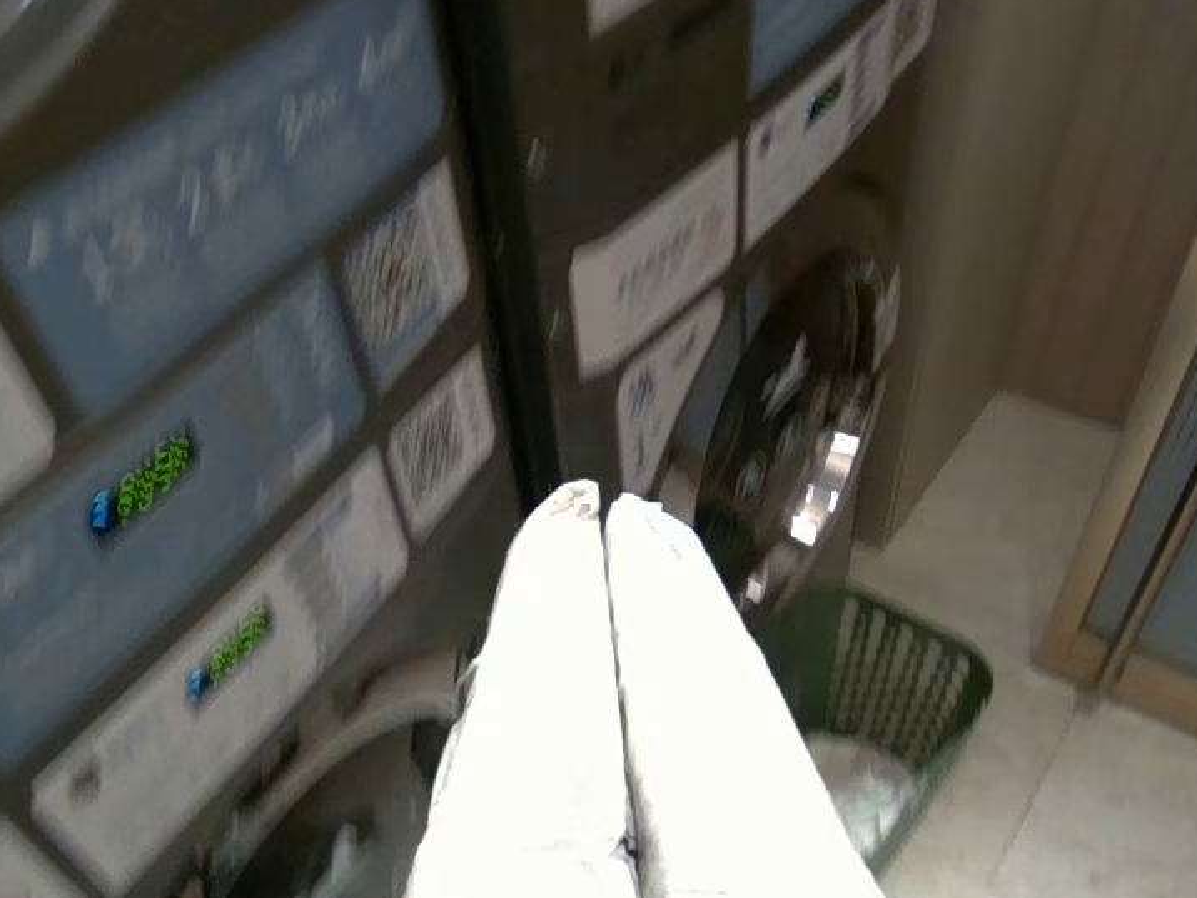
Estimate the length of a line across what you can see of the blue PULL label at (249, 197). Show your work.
Physical size ≈ 9.8 cm
Edges: (180, 101), (293, 259)
Apparent size = sqrt((293 - 180)^2 + (259 - 101)^2) = 194 px
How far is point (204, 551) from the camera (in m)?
0.582
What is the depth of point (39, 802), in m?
0.540
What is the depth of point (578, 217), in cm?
77.5
